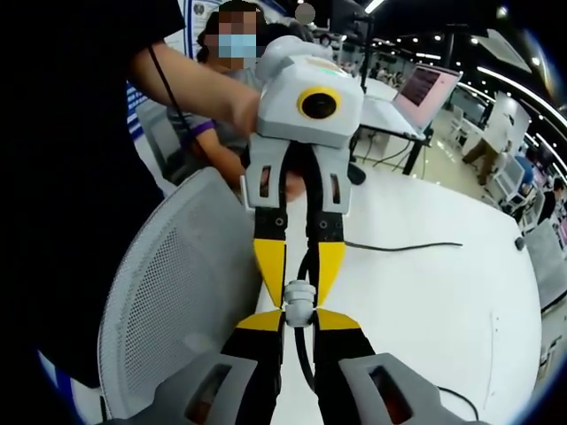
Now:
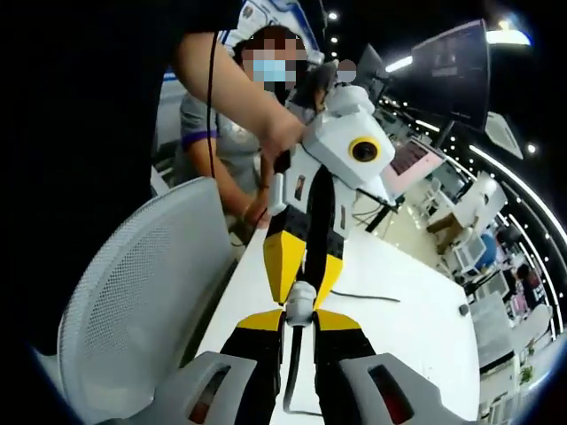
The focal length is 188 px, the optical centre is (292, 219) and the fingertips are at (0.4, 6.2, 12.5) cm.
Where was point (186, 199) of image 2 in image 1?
[189, 198]
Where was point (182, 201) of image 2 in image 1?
[185, 202]
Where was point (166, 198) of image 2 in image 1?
[165, 206]
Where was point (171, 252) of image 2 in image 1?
[197, 252]
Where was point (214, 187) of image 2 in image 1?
[217, 176]
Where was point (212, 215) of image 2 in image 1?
[224, 205]
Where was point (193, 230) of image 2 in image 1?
[209, 227]
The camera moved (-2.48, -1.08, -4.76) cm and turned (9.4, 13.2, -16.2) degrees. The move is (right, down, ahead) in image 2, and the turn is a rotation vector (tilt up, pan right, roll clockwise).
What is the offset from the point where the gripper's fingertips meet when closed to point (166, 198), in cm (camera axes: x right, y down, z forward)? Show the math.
In image 1: (165, 206)
Lens distortion: large, but it has little effect on this depth
With the camera's turn undone = (165, 206) rotated by (-9.4, -13.2, 16.2) degrees = (99, 188)
Parallax in x = 99 - 166 = -67 px
Pixels from centre = 99 - 292 = -193 px
Depth = (focal length * move right - pixels from centre * move ahead) / parallax = (188 * (-2.48) - (-193) * (-4.76)) / (-67) = (-466.24 - 918.68) / (-67) = -1384.92 / (-67) = 20.7 cm
Right of the camera ≈ -16.8 cm
Down from the camera ≈ -2.8 cm
Offset = (right, down, depth) - fingertips = (-16.8, -2.8, 20.7) - (0.4, 6.2, 12.5) = (-17.2, -9.0, 8.2) cm
Between the fingers? no
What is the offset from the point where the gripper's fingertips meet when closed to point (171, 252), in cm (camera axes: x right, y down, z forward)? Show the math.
In image 1: (197, 252)
Lens distortion: too large to triangulate
Depth ≈ 23.6 cm
Right of the camera ≈ -18.2 cm
Down from the camera ≈ 5.0 cm
Offset = (right, down, depth) - fingertips = (-18.2, 5.0, 23.6) - (0.4, 6.2, 12.5) = (-18.6, -1.2, 11.1) cm
Between the fingers? no
